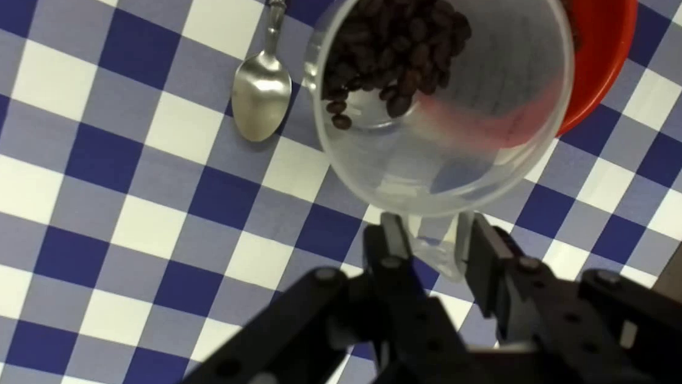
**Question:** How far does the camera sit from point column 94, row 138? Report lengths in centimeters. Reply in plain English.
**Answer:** Looks like 32.4 centimeters.

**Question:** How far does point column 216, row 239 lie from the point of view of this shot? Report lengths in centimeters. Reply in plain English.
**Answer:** Around 35.7 centimeters.

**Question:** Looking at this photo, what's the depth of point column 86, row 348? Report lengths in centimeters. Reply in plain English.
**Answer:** Depth: 36.5 centimeters.

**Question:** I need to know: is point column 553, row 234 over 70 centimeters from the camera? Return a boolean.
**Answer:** False

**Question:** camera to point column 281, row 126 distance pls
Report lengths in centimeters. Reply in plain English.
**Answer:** About 34.2 centimeters.

